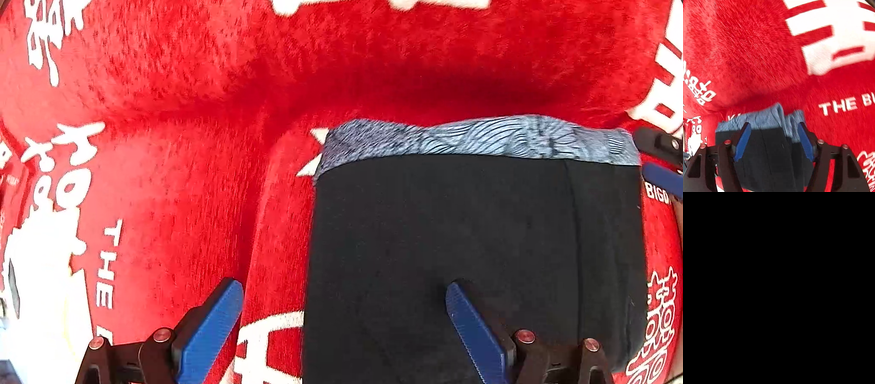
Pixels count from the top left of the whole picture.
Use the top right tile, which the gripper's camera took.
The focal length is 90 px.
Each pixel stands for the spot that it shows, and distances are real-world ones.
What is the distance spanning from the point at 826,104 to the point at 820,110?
0.071ft

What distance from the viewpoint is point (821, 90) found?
19.2 centimetres

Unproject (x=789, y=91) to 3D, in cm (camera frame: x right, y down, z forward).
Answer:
(2.5, -1.0, 21.9)

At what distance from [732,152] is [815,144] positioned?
75mm

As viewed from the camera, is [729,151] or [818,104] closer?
[729,151]

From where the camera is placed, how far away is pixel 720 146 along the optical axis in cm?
5.9

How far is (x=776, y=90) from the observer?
213 mm

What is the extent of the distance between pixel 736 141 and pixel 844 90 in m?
0.222

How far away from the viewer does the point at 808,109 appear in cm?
19.6

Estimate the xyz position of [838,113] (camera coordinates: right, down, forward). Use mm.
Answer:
(130, 37, 164)

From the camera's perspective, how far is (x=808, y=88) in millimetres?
200

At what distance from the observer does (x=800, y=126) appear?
104 mm

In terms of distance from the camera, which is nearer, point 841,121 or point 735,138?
point 735,138

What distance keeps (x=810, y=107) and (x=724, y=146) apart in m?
0.182

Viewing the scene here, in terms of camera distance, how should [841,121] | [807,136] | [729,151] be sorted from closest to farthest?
[729,151]
[807,136]
[841,121]

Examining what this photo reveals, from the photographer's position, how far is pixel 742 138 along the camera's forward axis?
0.081m

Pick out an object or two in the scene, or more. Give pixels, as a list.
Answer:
- pants (767, 155)

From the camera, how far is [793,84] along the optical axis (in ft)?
0.639
